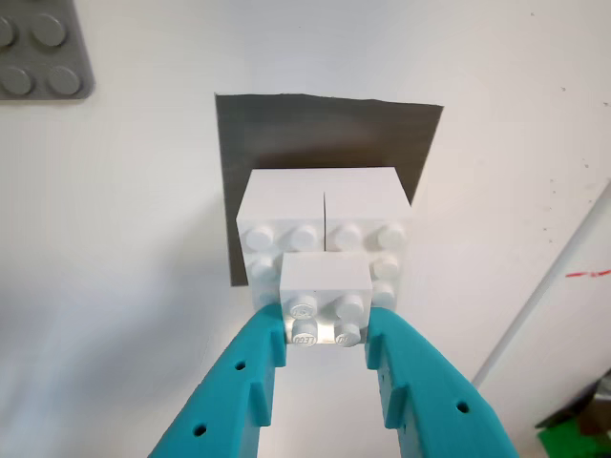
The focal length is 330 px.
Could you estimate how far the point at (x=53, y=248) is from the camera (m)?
About 0.081 metres

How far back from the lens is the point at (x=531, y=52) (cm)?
About 6.9 centimetres

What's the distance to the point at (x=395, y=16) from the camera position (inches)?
About 2.4 inches

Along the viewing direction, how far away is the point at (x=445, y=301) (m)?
About 0.117 metres

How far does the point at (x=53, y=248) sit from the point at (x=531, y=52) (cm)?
About 11.6 centimetres

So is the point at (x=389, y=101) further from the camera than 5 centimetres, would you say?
Yes

